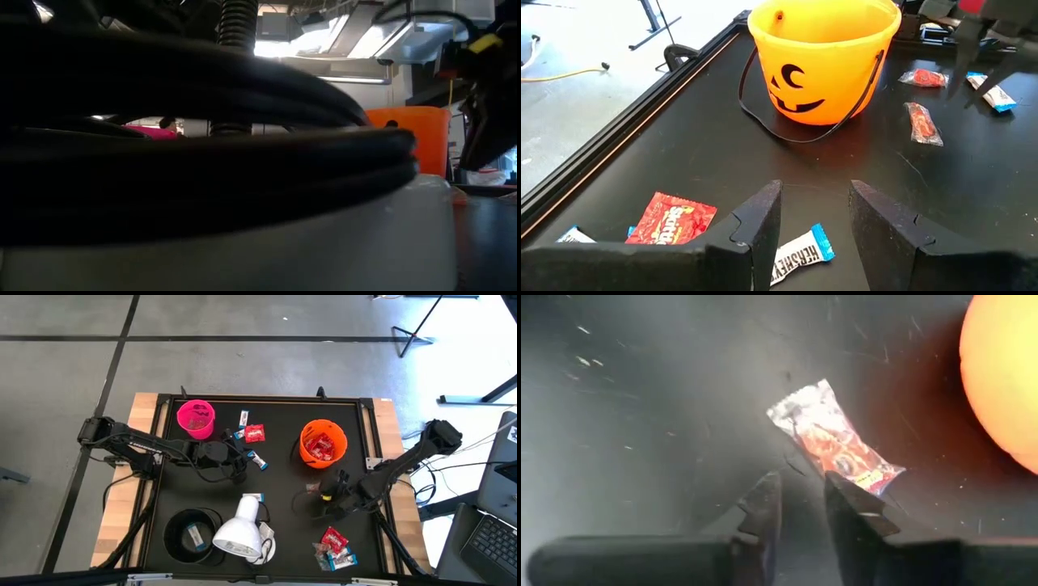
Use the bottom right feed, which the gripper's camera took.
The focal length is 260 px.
Relative to the camera, the red crinkly packet near (832, 449) sits at a depth of 153 mm.
The image puts the surface at (630, 320) at a depth of 160 mm.
Seen from the camera, the surface at (653, 343) lies at a depth of 158 mm.
The surface at (969, 461) has a depth from the camera of 156 mm.
The estimated depth of the surface at (712, 447) from the camera is 150 mm.
The camera's distance to the surface at (728, 366) comes out to 158 mm.
From where the picture was taken, the surface at (770, 472) is about 150 mm away.
